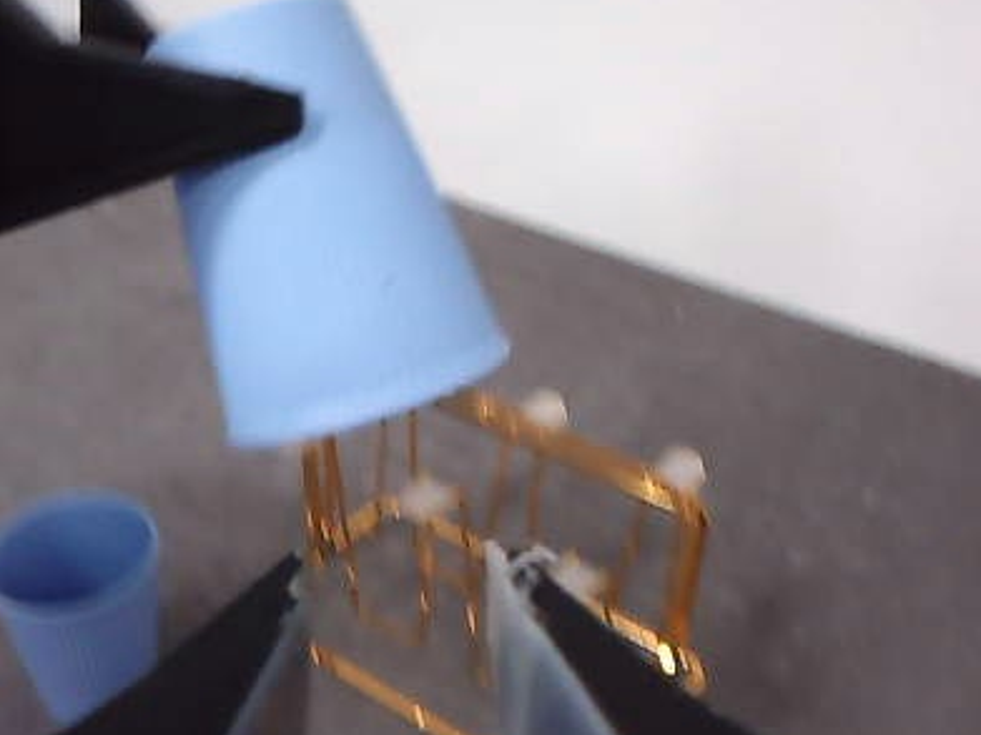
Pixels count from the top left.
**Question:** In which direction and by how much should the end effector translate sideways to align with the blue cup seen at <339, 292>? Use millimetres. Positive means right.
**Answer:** -17

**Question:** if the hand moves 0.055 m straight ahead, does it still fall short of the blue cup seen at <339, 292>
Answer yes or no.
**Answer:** Yes

